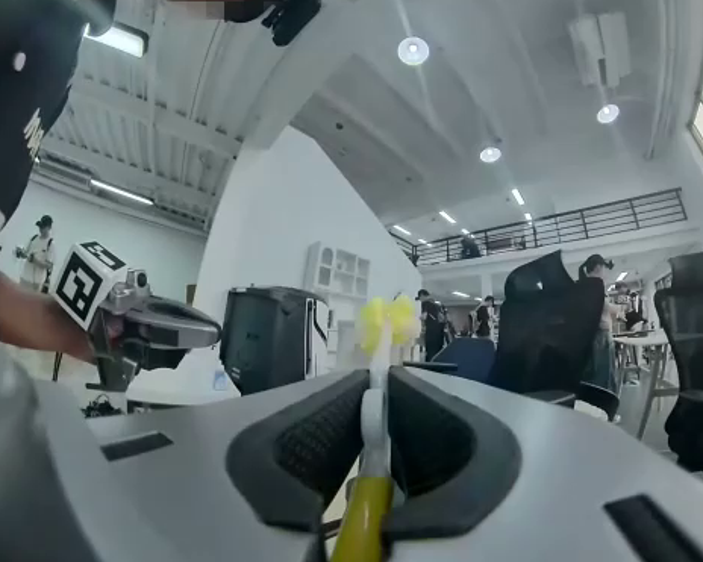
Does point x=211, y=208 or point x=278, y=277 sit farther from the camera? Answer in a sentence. Of the two, point x=211, y=208 and point x=278, y=277, the farther is point x=211, y=208.
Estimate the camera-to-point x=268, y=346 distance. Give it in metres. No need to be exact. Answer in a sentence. The camera sees point x=268, y=346 at a depth of 1.5 m.
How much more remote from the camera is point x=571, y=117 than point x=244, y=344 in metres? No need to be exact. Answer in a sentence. The camera's distance to point x=571, y=117 is greater than its distance to point x=244, y=344 by 1.3 m.
